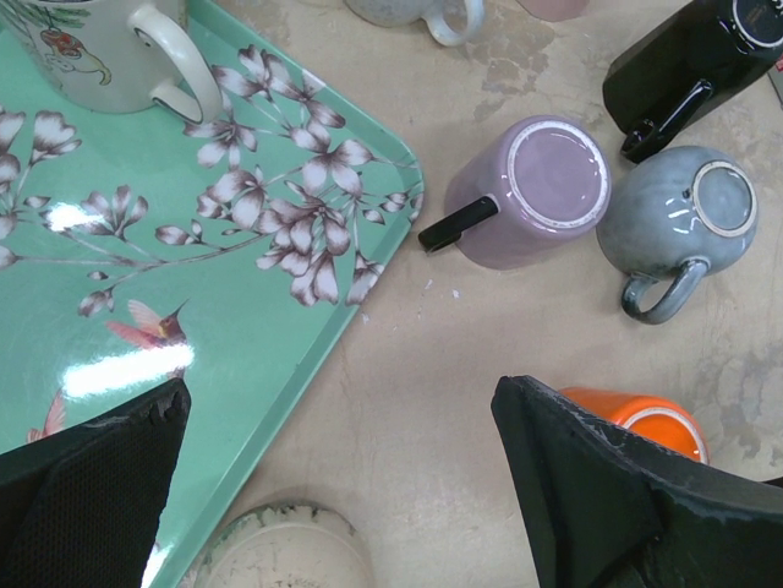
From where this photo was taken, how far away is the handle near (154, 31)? 26.6 cm
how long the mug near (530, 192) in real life 11.1 cm
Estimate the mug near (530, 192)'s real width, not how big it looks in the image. 7.7 cm
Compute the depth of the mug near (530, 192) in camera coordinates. 32.0 cm
